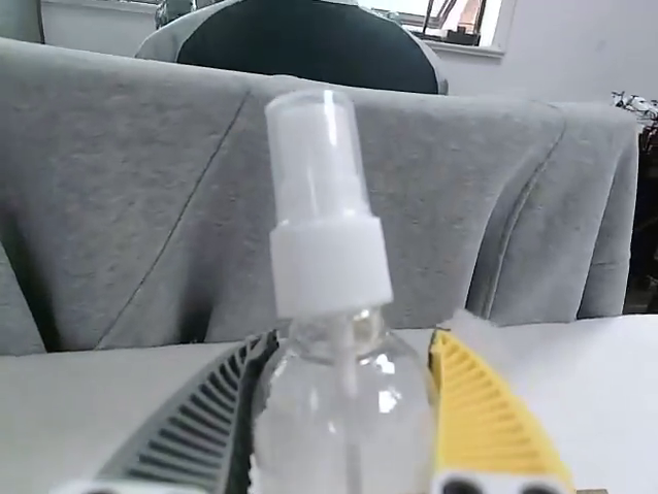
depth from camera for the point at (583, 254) 391 millimeters.
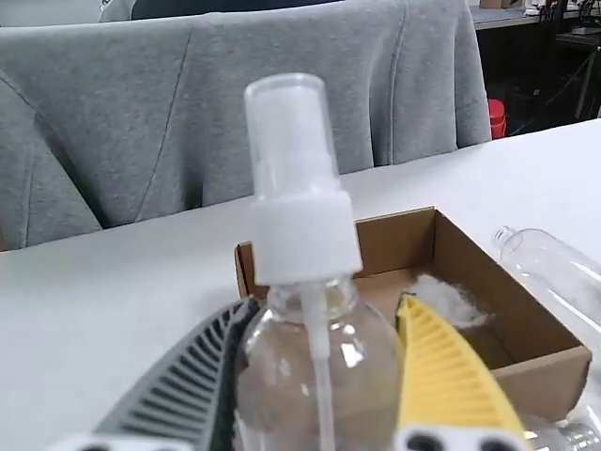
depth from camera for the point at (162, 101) 403 millimeters.
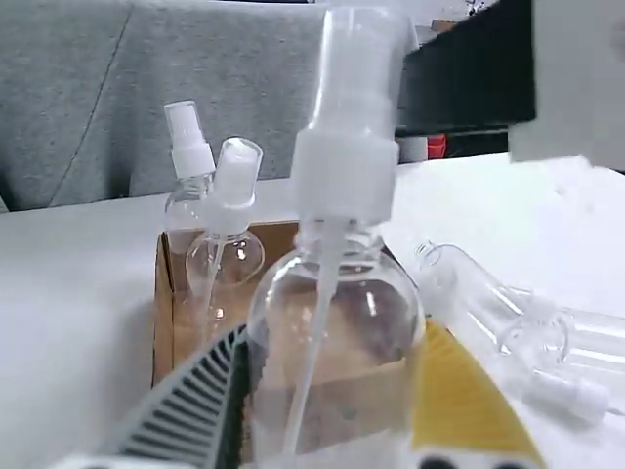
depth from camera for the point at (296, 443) 106 millimeters.
